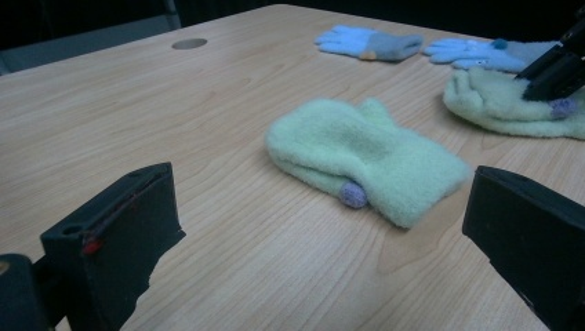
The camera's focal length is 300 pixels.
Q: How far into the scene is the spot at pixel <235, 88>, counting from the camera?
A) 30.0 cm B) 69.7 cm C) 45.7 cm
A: A
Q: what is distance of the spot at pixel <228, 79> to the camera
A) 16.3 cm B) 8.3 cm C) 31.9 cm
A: C
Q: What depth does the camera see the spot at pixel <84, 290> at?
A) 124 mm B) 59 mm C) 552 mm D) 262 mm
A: B
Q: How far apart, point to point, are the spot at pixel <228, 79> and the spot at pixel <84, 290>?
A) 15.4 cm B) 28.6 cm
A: B
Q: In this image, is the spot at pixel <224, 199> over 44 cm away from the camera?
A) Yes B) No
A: B
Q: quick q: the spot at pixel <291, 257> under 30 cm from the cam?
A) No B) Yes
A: B
